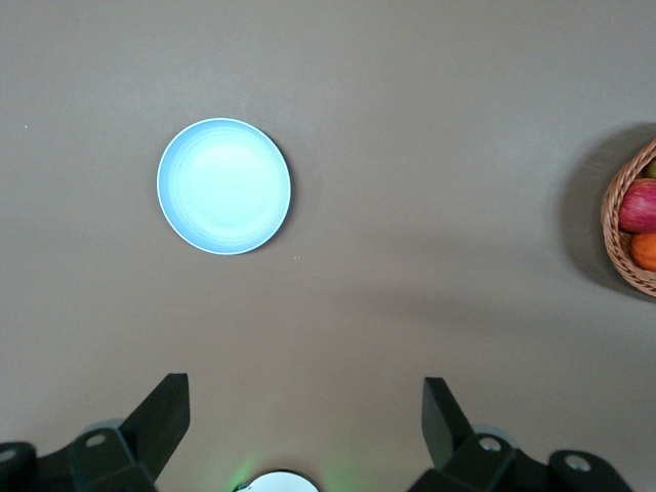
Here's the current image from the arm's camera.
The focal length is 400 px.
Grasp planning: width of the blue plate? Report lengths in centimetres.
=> 19.8 cm
